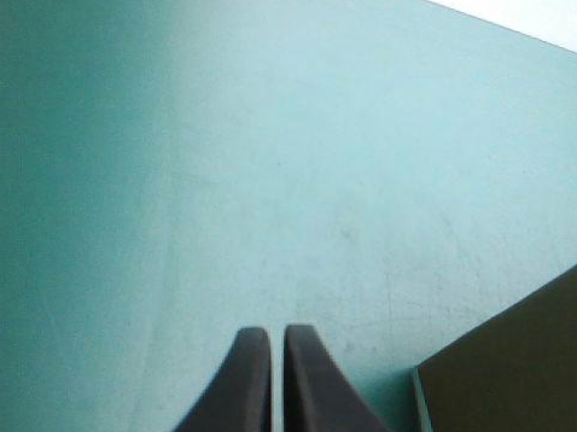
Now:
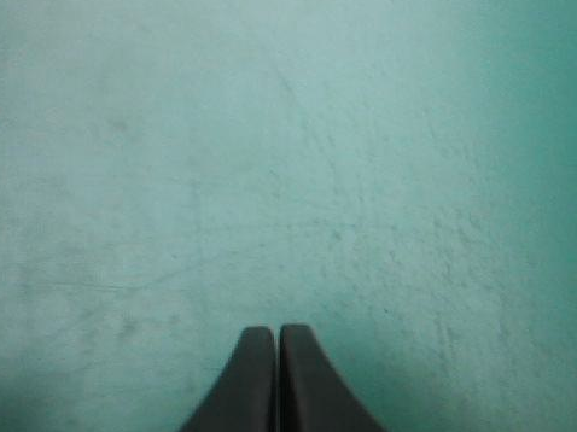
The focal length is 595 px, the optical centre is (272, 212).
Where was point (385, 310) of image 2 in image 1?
hidden
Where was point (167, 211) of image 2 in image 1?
[371, 287]
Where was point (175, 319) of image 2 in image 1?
[374, 349]
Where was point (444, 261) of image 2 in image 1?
hidden
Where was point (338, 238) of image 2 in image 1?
[482, 322]
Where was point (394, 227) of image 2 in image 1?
hidden
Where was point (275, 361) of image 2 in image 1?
on the gripper
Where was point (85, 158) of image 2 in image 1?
[328, 251]
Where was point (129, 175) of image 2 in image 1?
[351, 264]
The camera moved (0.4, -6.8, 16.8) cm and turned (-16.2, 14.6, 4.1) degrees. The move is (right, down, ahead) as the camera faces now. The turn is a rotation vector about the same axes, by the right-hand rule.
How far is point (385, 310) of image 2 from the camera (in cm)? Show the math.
Match in image 1: hidden, so can't triangulate
Depth ~ 29.4 cm
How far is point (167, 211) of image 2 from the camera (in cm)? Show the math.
Match in image 1: (371, 287)
Lens distortion: small
Corrected for the turn = (371, 287) rotated by (16.2, -14.6, -4.1) degrees = (217, 115)
Shift in y = 115 - 211 = -96 px
Pixels from centre = 115 - 212 = -97 px
Depth = (focal length * move down - pixels from centre * move ahead) / shift = (595 * (-6.8) - (-97) * 16.8) / (-96) = (-4046 - (-1629.6)) / (-96) = -2416.4 / (-96) = 25.2 cm
